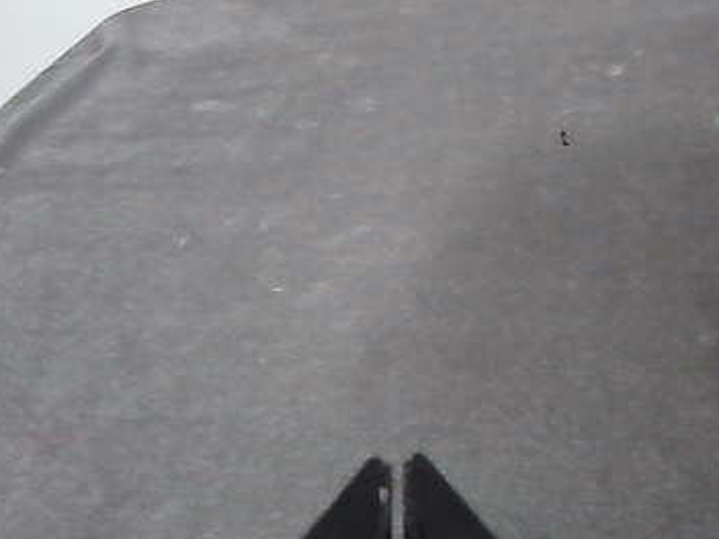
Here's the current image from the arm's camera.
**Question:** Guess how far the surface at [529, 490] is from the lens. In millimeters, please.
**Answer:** The surface at [529, 490] sits about 279 mm away.

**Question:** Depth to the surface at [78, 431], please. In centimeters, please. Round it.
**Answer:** About 33 cm from the camera.

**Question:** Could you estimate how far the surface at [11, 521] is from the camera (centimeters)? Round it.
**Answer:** I'd estimate 30 cm.

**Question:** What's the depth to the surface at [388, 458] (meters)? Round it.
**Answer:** Close to 0.30 m.

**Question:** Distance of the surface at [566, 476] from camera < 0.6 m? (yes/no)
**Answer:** Yes.

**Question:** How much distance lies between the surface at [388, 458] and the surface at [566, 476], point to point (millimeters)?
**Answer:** ~57 mm

